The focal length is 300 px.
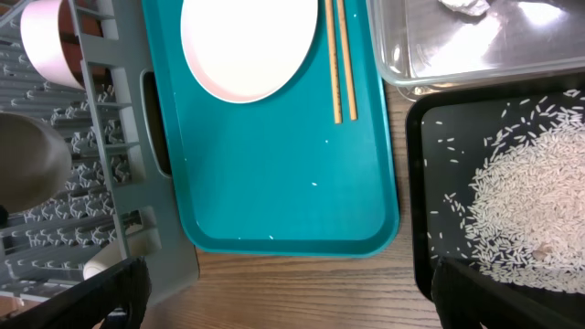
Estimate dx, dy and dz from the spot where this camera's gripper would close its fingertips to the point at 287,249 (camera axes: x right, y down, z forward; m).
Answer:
(-0.003, 0.071, 0.268)

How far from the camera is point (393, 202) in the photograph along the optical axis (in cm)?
29.5

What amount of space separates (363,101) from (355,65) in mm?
38

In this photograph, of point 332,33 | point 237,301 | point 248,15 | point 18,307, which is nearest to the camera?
point 332,33

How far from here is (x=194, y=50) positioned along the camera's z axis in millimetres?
377

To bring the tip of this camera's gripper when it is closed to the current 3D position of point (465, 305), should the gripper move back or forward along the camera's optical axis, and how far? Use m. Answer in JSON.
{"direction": "back", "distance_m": 0.017}

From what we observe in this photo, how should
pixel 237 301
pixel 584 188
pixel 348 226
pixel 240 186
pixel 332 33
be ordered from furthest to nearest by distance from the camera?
pixel 237 301, pixel 240 186, pixel 348 226, pixel 332 33, pixel 584 188

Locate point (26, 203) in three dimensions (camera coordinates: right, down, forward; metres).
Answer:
(-0.264, 0.040, 0.294)

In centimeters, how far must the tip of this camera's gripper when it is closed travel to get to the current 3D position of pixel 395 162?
23.0

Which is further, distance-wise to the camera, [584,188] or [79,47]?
[79,47]

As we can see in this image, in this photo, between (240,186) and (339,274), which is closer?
(339,274)

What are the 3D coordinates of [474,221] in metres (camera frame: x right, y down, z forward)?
(0.170, 0.054, 0.271)

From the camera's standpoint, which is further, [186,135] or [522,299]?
[186,135]

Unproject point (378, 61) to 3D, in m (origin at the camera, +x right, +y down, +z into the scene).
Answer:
(0.084, -0.096, 0.280)

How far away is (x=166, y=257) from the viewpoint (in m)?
0.407

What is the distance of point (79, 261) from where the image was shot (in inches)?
18.31

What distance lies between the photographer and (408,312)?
312 millimetres

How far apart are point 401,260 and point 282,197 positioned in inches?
5.87

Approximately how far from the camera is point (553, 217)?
243 mm

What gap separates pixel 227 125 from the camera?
0.388 m

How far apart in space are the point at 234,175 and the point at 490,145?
11.23 inches

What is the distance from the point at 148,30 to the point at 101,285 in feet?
1.401

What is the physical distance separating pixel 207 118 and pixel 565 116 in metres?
0.372

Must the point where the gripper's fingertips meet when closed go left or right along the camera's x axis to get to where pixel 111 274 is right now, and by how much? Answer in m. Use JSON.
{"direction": "left", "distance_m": 0.047}

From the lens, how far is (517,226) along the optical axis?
0.839 ft

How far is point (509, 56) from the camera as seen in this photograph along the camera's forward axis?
0.800 feet

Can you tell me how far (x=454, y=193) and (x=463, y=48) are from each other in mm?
130
